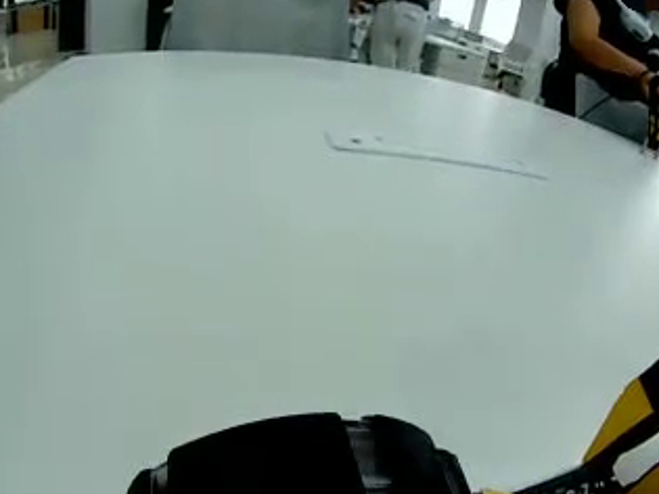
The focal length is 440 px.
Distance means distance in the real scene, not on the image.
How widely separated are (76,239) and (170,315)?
104 mm

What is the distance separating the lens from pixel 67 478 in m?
0.134

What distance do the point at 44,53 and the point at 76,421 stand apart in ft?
17.448

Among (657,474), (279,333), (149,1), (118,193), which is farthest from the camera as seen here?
(149,1)

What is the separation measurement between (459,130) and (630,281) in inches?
14.87

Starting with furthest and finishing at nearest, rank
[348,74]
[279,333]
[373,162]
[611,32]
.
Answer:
[611,32], [348,74], [373,162], [279,333]

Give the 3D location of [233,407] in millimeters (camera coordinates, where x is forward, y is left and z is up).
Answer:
(182, 42, -70)

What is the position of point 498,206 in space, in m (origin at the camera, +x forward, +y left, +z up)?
(0.435, -0.175, 0.045)

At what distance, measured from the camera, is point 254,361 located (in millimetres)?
208

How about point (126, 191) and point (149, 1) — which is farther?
point (149, 1)

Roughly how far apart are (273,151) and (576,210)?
36.7 centimetres

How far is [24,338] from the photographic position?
0.186m

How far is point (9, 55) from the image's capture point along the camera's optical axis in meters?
3.607

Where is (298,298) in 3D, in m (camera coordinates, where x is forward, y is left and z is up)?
(0.254, 0.018, -0.029)

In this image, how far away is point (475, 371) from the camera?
227 mm

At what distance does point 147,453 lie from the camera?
154 mm

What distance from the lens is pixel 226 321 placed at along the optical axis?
227mm

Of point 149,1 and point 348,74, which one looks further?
point 149,1

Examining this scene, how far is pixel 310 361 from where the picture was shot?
0.703 feet

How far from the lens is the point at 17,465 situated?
0.428 feet

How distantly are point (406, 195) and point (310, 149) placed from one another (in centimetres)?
12.1

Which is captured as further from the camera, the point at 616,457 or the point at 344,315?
the point at 344,315

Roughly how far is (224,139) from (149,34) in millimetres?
4552
